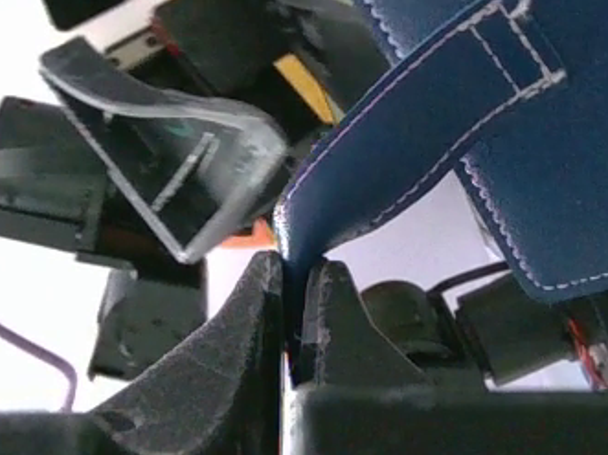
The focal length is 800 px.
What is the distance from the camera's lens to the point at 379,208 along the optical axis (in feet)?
0.47

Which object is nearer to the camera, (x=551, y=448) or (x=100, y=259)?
(x=551, y=448)

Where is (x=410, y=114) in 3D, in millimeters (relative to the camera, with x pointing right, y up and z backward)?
(19, 20, -141)

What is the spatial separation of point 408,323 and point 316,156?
0.36m

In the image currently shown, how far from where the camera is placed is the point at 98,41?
35.1 cm

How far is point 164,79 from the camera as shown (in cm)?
34.7

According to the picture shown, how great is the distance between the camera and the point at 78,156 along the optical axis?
397 millimetres

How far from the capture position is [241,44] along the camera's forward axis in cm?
34.7

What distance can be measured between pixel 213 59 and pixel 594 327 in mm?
251

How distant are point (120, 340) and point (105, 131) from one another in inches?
6.63

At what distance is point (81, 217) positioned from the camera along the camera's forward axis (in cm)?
40.8

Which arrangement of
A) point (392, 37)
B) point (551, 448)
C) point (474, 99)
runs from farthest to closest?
point (392, 37) → point (474, 99) → point (551, 448)

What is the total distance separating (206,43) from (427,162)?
0.729 feet

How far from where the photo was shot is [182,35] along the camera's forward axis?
1.129 ft

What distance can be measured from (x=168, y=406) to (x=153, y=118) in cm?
22.6

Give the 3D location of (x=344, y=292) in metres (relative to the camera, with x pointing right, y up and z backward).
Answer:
(0.006, -0.010, -0.123)

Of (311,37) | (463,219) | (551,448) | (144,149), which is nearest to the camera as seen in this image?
(551,448)

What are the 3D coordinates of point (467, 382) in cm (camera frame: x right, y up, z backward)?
(9.8, -9.2, -47.8)

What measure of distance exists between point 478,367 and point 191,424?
43.7cm

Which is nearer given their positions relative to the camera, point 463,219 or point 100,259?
point 100,259

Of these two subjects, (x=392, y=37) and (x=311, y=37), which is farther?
(x=311, y=37)

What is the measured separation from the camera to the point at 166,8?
1.151ft

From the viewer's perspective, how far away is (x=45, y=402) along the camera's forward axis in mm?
816
